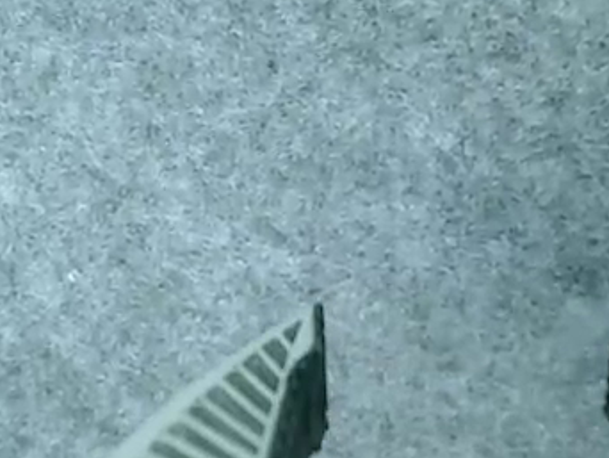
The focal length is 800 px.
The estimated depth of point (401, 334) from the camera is 179 millimetres.
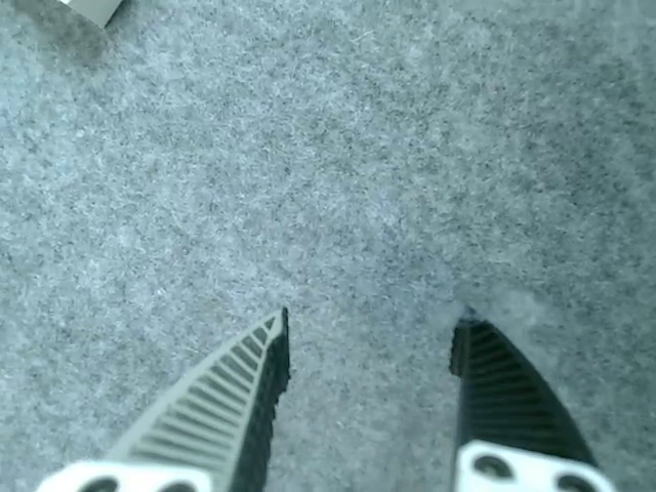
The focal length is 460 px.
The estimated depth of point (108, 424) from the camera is 181 millimetres.
